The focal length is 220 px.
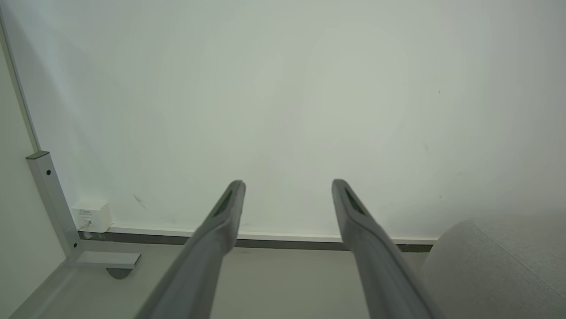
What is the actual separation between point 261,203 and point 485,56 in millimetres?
778

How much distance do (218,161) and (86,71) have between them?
0.404m

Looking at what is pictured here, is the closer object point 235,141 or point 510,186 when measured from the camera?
point 235,141

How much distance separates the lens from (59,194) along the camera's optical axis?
1.675 ft

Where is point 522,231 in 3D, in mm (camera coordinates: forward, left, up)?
(445, -528, -138)

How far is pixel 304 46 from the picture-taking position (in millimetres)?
539

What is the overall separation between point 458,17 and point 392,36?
0.178m

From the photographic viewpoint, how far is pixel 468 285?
457 millimetres

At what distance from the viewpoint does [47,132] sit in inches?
22.89

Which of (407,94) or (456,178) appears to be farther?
(456,178)

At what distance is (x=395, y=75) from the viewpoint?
57.8 centimetres

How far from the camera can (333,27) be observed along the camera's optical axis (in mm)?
525

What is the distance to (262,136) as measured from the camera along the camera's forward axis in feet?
2.058

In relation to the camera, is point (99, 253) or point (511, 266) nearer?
point (511, 266)

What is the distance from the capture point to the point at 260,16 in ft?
1.665

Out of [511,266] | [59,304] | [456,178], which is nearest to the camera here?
[511,266]

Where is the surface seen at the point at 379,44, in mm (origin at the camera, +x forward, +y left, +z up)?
(546, -248, 321)

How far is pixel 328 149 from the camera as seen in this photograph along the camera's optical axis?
65.7cm

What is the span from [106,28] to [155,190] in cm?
44.8

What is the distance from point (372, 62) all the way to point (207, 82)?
0.438m

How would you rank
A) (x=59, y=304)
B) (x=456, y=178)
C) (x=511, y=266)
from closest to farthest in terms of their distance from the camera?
(x=511, y=266) → (x=59, y=304) → (x=456, y=178)

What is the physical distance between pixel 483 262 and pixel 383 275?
0.576m

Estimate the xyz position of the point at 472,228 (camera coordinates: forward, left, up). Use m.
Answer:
(0.498, -0.453, -0.144)
